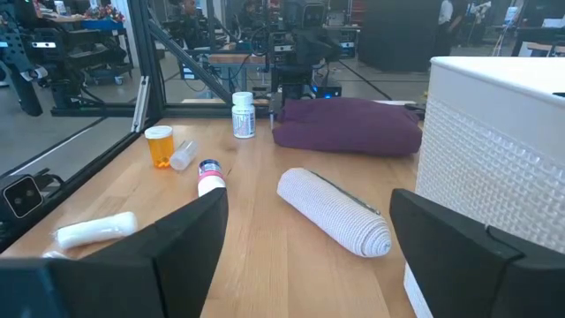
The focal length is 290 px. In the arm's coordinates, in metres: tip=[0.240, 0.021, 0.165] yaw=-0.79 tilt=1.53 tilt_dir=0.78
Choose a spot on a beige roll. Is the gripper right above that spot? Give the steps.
Beige roll: pixel (335, 212)
Going straight down, the gripper lands: below the picture
Offset right in the picture ≈ 0.051 m
Offset up in the picture ≈ 0.186 m
Picture right, in the arm's axes = (cos(yaw), sin(yaw)) = (cos(-0.79), sin(-0.79)) = (0.704, -0.710)
Picture up, in the arm's axes = (-sin(yaw), cos(yaw)) = (0.710, 0.704)
Move = offset right * picture right + offset up * picture up = 0.051 * (0.704, -0.710) + 0.186 * (0.710, 0.704) = (0.168, 0.095) m
Goal = tip + move = (0.240, 0.021) + (0.168, 0.095) = (0.408, 0.116) m
Length of the move = sqrt(0.168^2 + 0.095^2) = 0.193 m
Lined up (within 0.02 m)? 0.193 >= 0.02, so no
